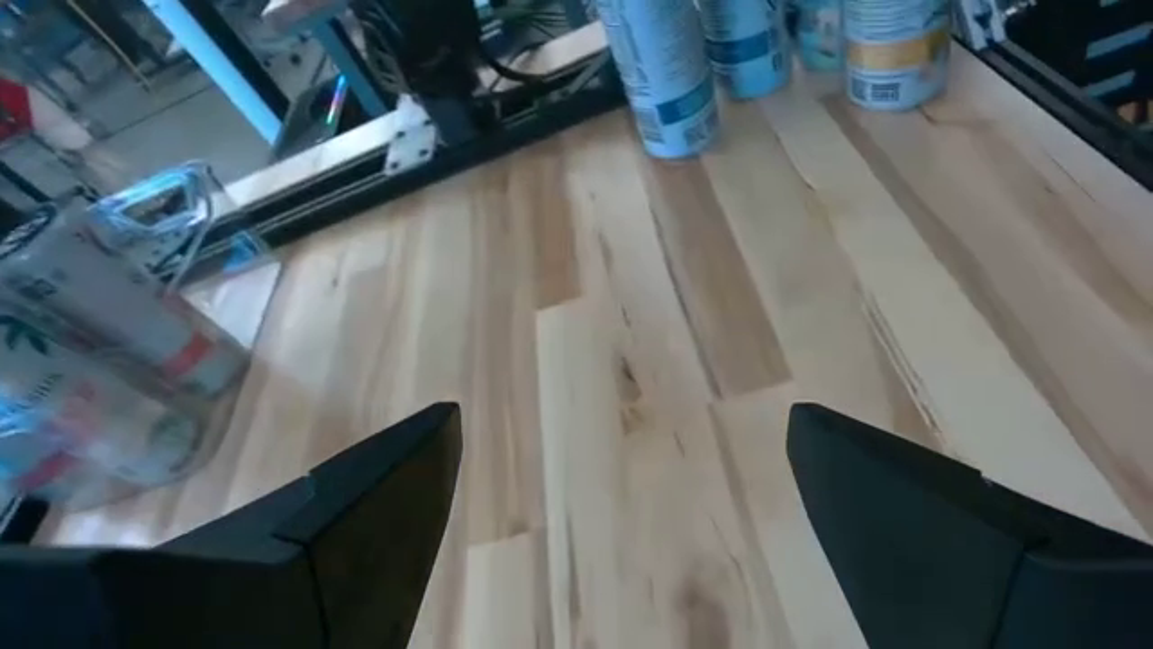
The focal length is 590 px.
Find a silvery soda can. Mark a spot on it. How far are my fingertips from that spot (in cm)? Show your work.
Where the fingertips would meet: pixel (634, 431), depth ≈ 11.0 cm
Silvery soda can: pixel (62, 271), depth ≈ 35.7 cm
Forward = object depth − fingertip depth = 35.7 − 11.0 = 24.7 cm
Right of the fingertips ≈ -33.1 cm
Down from the fingertips ≈ -5.5 cm
Total distance = √(forward² + right² + down²) = √(24.7² + (-33.1)² + (-5.5)²) = 41.7 cm
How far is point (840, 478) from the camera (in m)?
0.090
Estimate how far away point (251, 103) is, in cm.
225.9
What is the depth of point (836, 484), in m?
0.091
